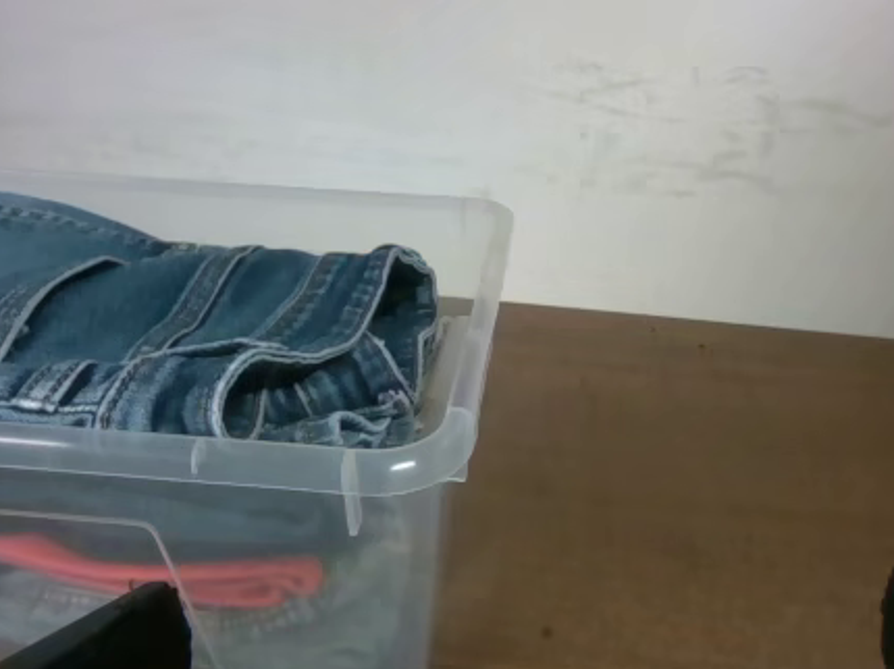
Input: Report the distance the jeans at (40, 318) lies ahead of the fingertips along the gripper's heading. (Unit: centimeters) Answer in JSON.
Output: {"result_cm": 16.3}
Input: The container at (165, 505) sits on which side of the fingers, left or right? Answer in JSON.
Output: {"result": "left"}
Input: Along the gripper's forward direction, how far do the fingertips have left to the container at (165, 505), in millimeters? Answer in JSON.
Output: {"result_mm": 94}
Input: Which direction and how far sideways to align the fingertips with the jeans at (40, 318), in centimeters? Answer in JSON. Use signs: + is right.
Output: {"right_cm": -17.6}
